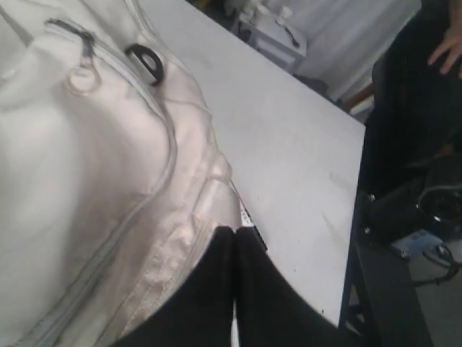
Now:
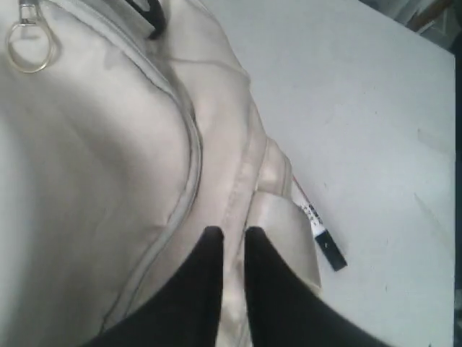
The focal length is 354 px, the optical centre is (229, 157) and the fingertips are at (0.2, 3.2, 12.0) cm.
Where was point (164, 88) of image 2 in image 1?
[159, 114]
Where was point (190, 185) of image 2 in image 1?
[167, 172]
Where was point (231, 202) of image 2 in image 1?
[192, 183]
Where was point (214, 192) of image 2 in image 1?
[182, 177]
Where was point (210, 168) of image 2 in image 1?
[180, 164]
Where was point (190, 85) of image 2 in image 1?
[174, 115]
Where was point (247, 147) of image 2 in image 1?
[205, 153]
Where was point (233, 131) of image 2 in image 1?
[198, 144]
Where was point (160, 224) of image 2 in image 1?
[145, 192]
